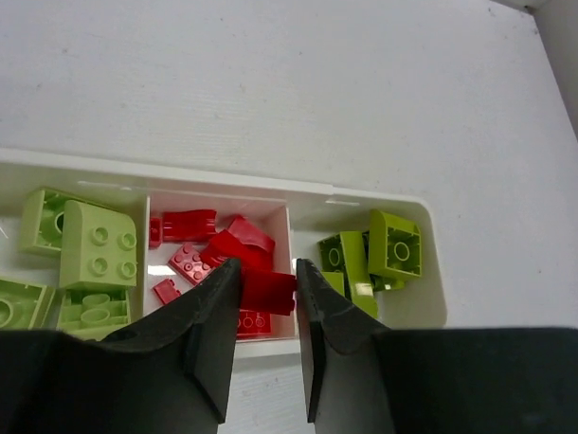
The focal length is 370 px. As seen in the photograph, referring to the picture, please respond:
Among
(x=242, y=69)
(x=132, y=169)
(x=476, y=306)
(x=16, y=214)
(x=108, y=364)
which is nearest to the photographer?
(x=108, y=364)

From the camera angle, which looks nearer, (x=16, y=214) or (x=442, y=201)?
(x=16, y=214)

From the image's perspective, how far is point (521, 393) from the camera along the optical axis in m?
0.030

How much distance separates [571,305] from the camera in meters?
0.413

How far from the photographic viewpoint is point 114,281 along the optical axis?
188mm

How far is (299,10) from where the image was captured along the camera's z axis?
14.27 inches

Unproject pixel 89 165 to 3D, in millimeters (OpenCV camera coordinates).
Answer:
(-97, -25, 180)

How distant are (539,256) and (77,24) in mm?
493

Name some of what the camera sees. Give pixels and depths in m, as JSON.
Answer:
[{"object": "shallow white plastic tray", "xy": [362, 196], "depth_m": 0.249}]

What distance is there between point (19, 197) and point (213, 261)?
0.110m

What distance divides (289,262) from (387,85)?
0.245 m

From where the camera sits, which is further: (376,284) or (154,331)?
(376,284)

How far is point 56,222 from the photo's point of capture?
19.2 cm

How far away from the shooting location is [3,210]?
0.669ft

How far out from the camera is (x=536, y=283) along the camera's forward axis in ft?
1.303

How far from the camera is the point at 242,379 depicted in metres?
0.240

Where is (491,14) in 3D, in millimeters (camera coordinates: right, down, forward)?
(285, -285, 524)

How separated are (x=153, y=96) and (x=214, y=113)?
46mm
